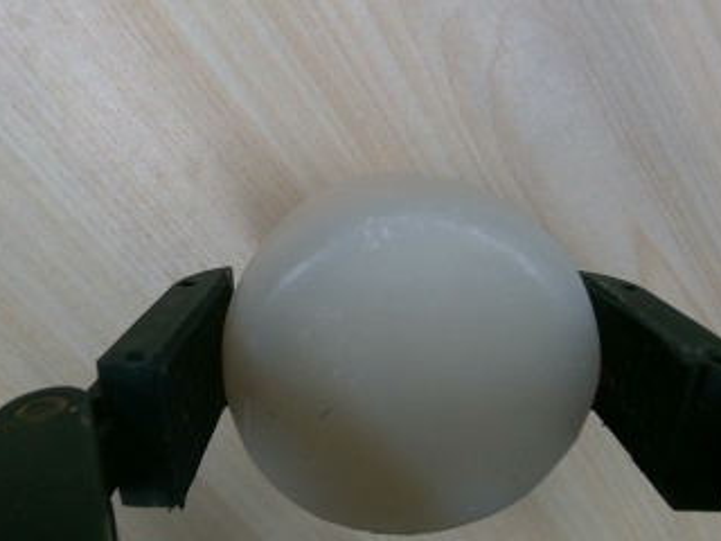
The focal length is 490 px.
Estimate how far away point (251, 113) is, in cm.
12.5
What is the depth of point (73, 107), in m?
0.122
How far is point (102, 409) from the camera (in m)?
0.067
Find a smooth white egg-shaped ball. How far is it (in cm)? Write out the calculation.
Position in the image: (411, 339)
Edges: (224, 356), (598, 356)
Span in pixels = 598 - 224 = 374 px
Physical span: about 6.3 cm
Distance from the camera = focal length * physical span / span in pixels = 490 * 6.3 / 374 = 8.3 cm
